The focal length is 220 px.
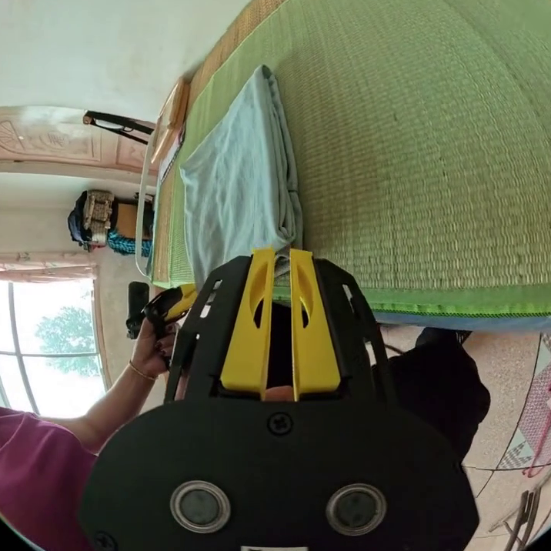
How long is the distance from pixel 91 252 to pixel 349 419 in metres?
4.361

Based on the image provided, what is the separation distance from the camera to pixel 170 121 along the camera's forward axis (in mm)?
907

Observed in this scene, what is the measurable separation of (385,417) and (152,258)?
4.885ft

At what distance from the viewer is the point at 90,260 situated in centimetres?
302.5

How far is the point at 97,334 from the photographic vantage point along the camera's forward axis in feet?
10.290

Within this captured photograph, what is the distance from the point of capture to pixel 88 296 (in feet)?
10.106

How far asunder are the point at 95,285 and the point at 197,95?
3800 millimetres

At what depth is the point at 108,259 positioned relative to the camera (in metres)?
3.273

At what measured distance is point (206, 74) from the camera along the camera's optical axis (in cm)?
76.5

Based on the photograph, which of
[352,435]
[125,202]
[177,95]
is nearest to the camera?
[352,435]

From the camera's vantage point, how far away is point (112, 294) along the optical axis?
335.2 cm

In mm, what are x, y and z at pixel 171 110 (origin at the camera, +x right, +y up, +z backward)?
(-594, 902, -918)

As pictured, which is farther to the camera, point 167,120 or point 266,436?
point 167,120

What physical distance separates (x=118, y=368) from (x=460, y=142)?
487.3 centimetres

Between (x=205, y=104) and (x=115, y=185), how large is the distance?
252.1cm

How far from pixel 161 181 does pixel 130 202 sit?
91.28 inches

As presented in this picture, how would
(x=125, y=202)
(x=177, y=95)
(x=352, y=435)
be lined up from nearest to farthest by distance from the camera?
1. (x=352, y=435)
2. (x=177, y=95)
3. (x=125, y=202)

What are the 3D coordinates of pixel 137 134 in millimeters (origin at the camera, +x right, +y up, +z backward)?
(-1216, 1193, -1422)

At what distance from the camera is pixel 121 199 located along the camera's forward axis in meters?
2.758

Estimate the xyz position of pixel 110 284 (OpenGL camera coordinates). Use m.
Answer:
(-3.003, -0.204, -3.324)

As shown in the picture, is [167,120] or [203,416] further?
[167,120]

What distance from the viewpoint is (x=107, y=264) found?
3.272 metres
